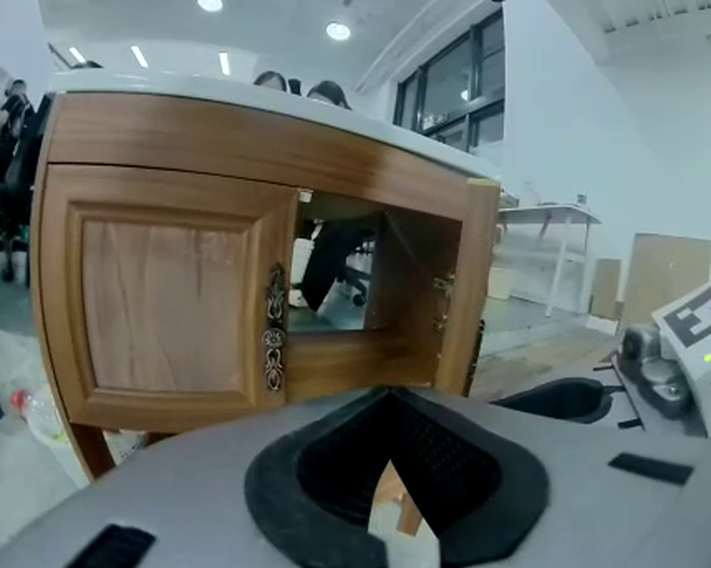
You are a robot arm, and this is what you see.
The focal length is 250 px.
Q1. For my depth test, please say which of the spot at pixel (607, 350) and the spot at pixel (198, 424) is the farther object.
A1. the spot at pixel (607, 350)

Q2. For my depth test, please say which of the spot at pixel (232, 212) and the spot at pixel (597, 279) is the farther object.
A2. the spot at pixel (597, 279)

Q3. For my depth test, please say which of the spot at pixel (614, 293) and the spot at pixel (541, 90) is the farther object.
A3. the spot at pixel (541, 90)

Q4. How far off is the spot at pixel (426, 81) from whoever took this picture?
A4. 395 cm

